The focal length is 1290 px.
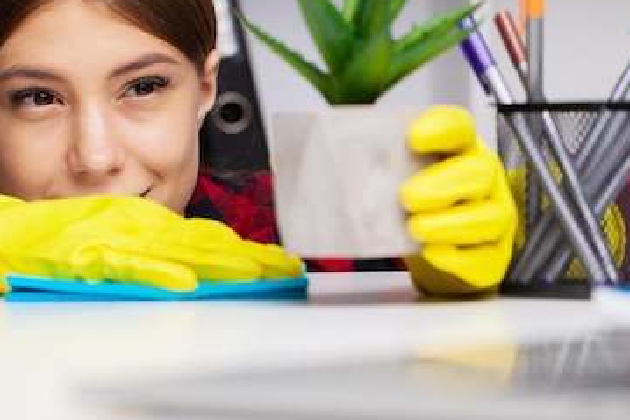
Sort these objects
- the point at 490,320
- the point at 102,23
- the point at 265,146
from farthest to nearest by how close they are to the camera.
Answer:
the point at 265,146 > the point at 102,23 > the point at 490,320

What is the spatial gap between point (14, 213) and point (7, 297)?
0.29 ft

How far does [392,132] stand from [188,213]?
2.56 ft

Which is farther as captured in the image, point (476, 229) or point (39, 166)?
point (39, 166)

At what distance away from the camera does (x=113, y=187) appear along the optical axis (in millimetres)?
1166

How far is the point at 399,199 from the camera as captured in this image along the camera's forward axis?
1.96ft

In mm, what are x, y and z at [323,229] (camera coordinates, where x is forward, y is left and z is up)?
(596, -4, -9)

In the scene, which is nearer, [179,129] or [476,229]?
[476,229]

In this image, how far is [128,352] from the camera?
405mm

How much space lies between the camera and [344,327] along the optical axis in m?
0.48

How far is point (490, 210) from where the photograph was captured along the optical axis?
64cm

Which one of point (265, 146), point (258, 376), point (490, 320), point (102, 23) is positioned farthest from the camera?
point (265, 146)

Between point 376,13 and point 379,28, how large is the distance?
0.04 feet

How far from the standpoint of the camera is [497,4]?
218cm

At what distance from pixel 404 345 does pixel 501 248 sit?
0.26 m

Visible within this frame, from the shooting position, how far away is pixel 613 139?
0.65 m

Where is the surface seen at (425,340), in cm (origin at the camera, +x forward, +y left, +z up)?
(43, -4, -4)

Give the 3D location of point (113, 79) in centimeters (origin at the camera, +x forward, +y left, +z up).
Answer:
(114, 18, 11)

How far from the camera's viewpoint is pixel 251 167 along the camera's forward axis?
1859mm

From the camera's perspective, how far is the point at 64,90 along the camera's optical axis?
3.72 ft

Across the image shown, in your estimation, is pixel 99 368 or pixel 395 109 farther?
pixel 395 109

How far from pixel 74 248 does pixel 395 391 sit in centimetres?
45

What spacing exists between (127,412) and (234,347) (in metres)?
0.16
